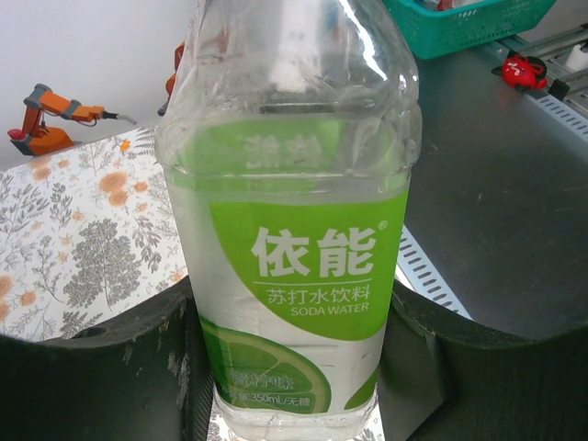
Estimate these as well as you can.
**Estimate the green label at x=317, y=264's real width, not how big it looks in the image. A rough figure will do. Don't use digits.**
four centimetres

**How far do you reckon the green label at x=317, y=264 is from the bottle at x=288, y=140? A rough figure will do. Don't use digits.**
three centimetres

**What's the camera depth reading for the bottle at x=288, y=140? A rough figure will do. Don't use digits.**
seven centimetres

